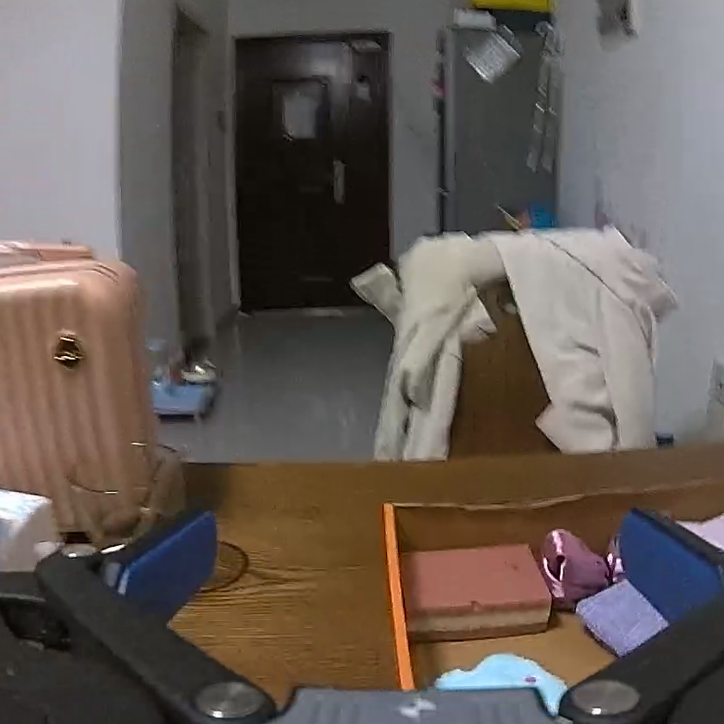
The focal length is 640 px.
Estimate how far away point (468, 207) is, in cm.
305.6
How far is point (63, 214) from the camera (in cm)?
241.2
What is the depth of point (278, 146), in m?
4.51
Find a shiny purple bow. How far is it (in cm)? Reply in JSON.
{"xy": [565, 568], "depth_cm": 41.7}
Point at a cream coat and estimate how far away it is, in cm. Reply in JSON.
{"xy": [589, 333], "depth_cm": 118.0}
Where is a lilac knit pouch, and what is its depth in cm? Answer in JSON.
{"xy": [621, 620], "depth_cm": 38.1}
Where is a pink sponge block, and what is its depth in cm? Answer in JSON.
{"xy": [475, 585], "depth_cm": 42.1}
